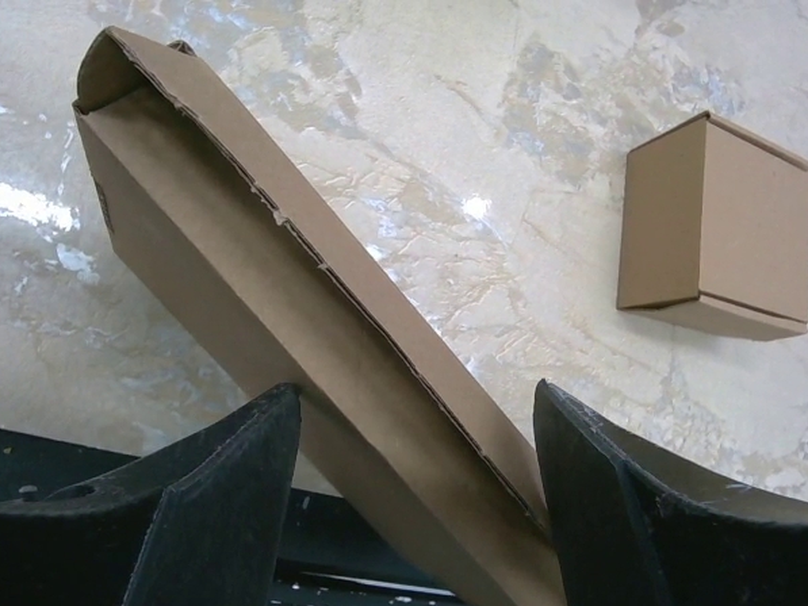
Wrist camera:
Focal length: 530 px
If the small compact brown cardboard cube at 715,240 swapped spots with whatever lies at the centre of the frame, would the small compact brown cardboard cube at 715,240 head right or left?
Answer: left
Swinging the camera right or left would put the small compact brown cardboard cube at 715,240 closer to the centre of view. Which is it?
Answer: right
